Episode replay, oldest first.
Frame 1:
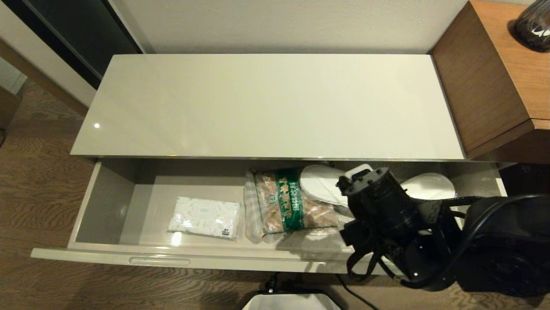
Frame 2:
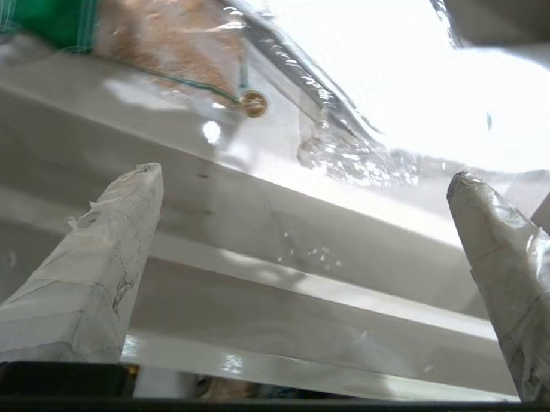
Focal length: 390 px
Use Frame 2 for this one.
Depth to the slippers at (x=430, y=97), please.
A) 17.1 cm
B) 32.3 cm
B) 32.3 cm
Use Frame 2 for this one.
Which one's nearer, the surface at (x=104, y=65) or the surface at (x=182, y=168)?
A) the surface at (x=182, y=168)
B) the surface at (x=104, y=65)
B) the surface at (x=104, y=65)
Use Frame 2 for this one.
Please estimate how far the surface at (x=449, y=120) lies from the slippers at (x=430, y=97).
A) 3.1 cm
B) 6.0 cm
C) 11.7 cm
A) 3.1 cm
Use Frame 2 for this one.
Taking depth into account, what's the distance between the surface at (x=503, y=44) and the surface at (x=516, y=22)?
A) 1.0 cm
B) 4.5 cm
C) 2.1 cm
C) 2.1 cm
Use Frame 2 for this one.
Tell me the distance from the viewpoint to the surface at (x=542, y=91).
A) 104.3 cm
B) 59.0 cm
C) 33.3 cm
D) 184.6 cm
C) 33.3 cm
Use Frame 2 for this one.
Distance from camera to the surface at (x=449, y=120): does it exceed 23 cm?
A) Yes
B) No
A) Yes
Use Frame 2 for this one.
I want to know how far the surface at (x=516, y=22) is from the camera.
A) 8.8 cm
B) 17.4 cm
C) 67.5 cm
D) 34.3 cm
D) 34.3 cm
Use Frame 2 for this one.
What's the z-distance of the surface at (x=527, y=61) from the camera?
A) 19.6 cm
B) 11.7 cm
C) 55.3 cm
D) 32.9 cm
D) 32.9 cm
